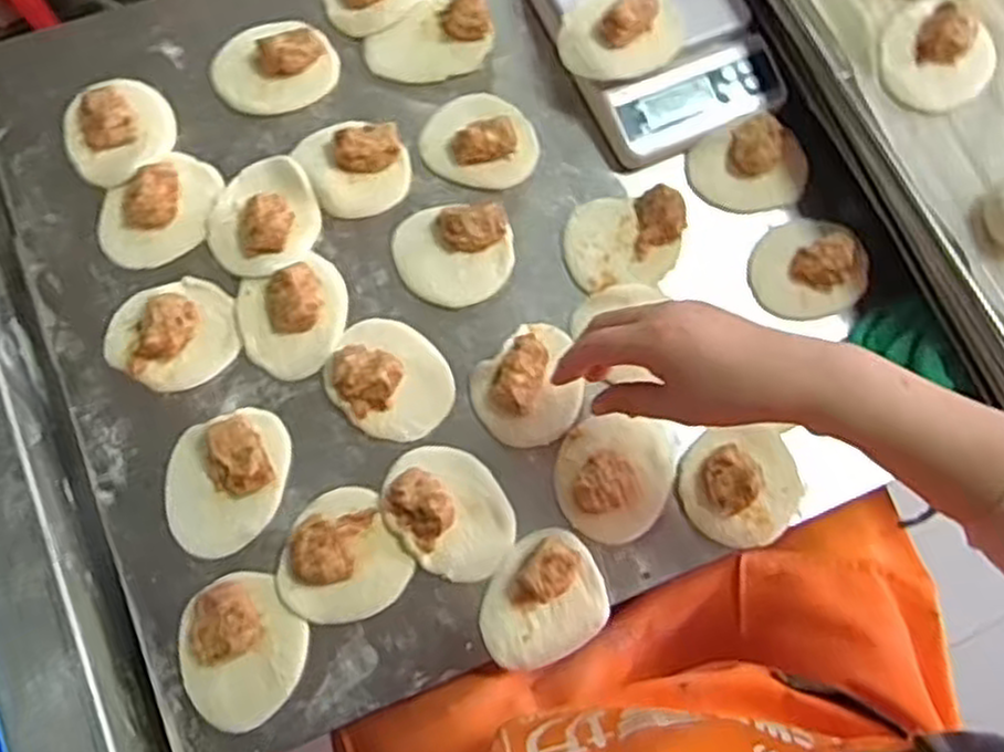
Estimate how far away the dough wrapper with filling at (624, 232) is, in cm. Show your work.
Endpoints: (563, 231), (685, 231)
True size ≈ 9.7 cm
Apparent size = 685 - 563 = 122 px
Focal length ≈ 840 px
Depth = focal length * true size / apparent size = 840 * 9.7 / 122 = 66.8 cm
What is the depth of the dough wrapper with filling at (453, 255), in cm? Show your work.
Endpoints: (391, 255), (515, 255)
True size ≈ 9.6 cm
Apparent size = 515 - 391 = 124 px
Depth = focal length * true size / apparent size = 840 * 9.6 / 124 = 65.0 cm
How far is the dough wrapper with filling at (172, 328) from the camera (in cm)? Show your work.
Endpoints: (103, 343), (241, 343)
True size ≈ 10.1 cm
Apparent size = 241 - 103 = 138 px
Depth = focal length * true size / apparent size = 840 * 10.1 / 138 = 61.5 cm
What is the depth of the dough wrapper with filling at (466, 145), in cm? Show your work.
Endpoints: (418, 141), (539, 142)
True size ≈ 9.9 cm
Apparent size = sqrt((539 - 418)^2 + (142 - 141)^2) = 121 px
Depth = focal length * true size / apparent size = 840 * 9.9 / 121 = 68.7 cm
